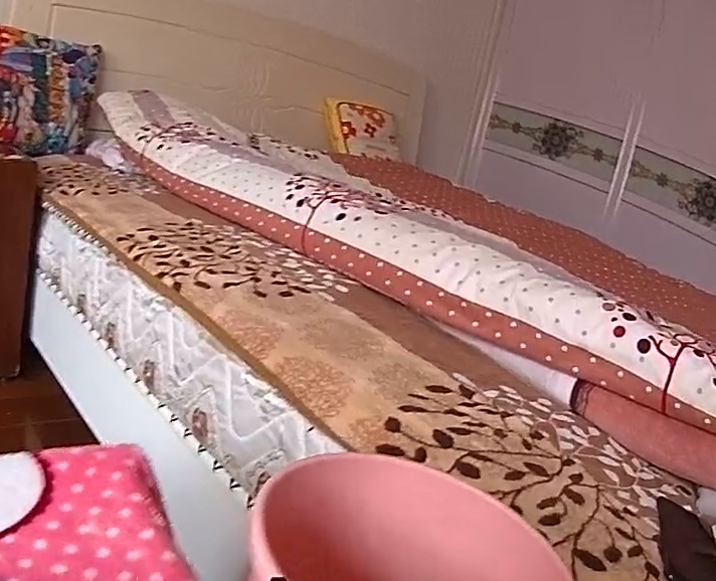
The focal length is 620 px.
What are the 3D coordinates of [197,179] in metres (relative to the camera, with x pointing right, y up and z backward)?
(-0.323, 0.240, -1.263)

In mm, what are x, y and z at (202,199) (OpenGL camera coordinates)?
(-306, 191, -1234)

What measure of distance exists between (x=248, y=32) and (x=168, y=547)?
2.099m

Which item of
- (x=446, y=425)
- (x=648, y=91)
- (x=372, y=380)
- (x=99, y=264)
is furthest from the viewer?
(x=648, y=91)

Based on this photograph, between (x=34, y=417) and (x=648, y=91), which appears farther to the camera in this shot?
(x=648, y=91)

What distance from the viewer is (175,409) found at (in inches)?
32.92

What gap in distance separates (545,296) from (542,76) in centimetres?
261.0

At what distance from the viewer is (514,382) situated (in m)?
0.743

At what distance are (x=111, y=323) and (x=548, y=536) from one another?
785 mm

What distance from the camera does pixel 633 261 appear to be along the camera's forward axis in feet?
5.752

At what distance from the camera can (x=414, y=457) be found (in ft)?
1.777

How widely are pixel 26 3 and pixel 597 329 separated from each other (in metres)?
1.744

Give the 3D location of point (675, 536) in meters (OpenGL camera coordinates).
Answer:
(0.314, -0.201, -0.500)

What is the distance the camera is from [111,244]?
98.3 cm

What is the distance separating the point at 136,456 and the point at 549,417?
0.468 metres

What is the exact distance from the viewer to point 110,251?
97.5cm

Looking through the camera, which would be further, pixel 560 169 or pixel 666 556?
pixel 560 169

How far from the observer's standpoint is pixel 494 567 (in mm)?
428

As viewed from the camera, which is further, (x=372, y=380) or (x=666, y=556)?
(x=372, y=380)

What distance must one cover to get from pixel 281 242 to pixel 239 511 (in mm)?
500

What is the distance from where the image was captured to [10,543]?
0.278m

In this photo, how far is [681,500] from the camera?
58.7cm

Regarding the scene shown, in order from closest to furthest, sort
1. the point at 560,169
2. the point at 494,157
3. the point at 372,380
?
the point at 372,380 < the point at 560,169 < the point at 494,157
